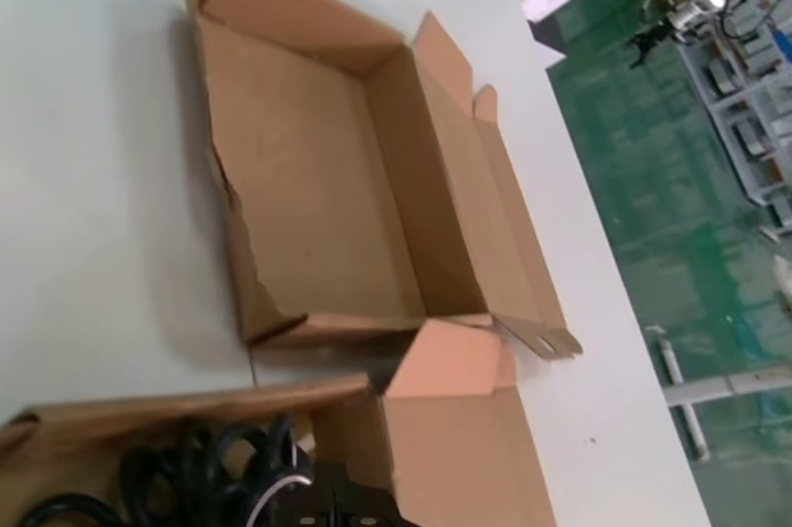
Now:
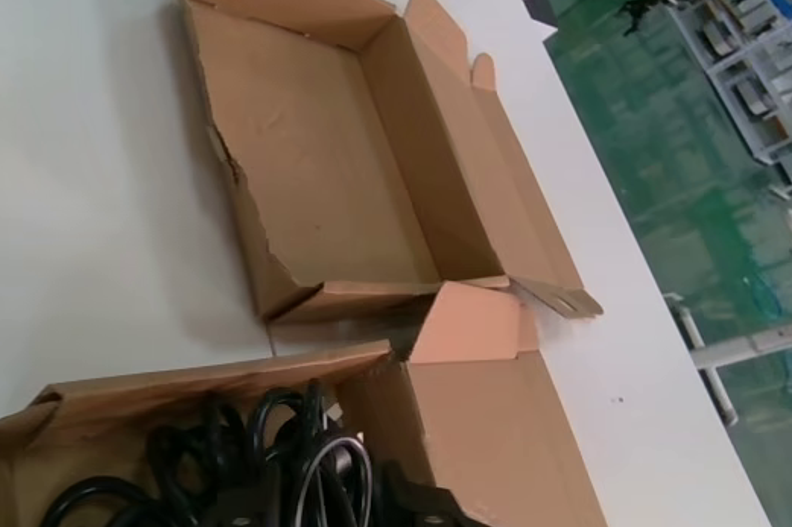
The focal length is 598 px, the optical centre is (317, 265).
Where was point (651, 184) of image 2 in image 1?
[645, 215]
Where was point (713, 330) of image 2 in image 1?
[693, 365]
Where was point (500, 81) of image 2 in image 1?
[501, 112]
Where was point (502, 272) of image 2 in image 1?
[485, 310]
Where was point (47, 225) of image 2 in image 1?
[40, 236]
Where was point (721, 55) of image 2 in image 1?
[724, 93]
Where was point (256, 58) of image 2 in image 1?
[261, 78]
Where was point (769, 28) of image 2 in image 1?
[774, 71]
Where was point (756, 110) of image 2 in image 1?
[754, 150]
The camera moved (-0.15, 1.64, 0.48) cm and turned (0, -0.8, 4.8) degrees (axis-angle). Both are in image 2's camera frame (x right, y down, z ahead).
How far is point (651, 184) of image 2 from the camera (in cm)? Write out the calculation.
Same point in image 1: (645, 215)
Lens distortion: small
With the camera's turn undone = (645, 215) rotated by (0, 0.8, -4.8) degrees = (651, 187)
Parallax in y = 187 − 184 = 3 px, too small to triangulate
Estimated depth ≈ 313.3 cm
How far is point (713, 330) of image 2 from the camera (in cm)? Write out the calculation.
Same point in image 1: (693, 365)
Lens distortion: small
With the camera's turn undone = (693, 365) rotated by (0, 0.8, -4.8) degrees = (712, 333)
Parallax in y = 333 − 330 = 3 px, too small to triangulate
Estimated depth ≈ 254.7 cm
